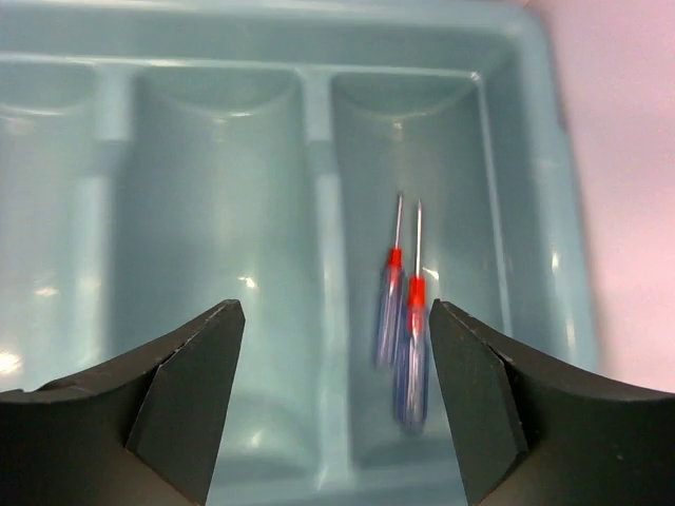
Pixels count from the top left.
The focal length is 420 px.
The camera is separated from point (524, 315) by 23.5 cm.
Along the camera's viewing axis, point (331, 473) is 22.8 cm out.
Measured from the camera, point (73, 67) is 24.0 cm away.
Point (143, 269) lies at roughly 24.4 cm from the camera.
